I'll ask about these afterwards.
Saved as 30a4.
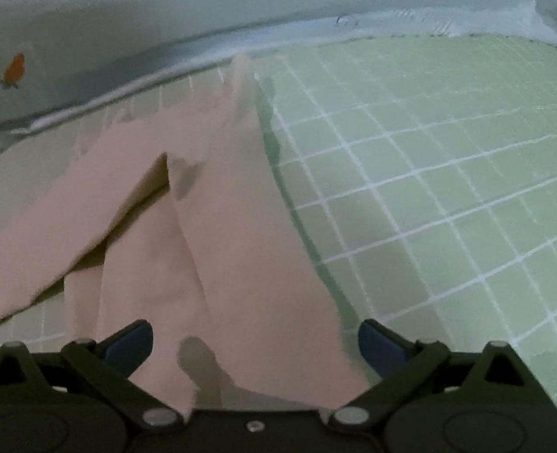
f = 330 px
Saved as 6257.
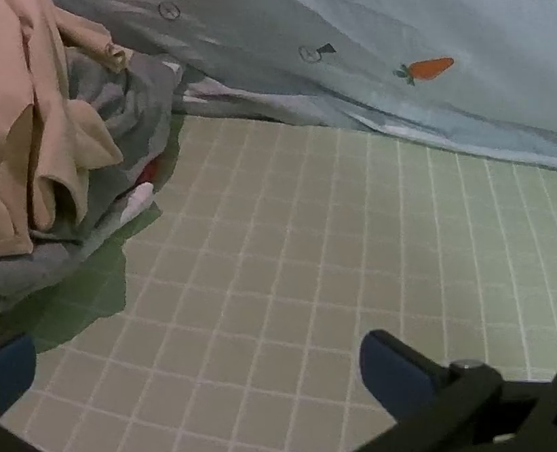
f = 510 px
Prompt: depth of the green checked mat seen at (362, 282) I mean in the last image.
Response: approximately 448 mm

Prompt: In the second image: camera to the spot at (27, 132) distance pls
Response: approximately 363 mm

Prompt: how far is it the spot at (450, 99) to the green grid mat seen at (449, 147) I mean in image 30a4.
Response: approximately 82 mm

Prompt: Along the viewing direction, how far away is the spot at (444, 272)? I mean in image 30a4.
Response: approximately 177 mm

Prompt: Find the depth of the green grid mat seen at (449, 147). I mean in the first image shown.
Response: approximately 236 mm

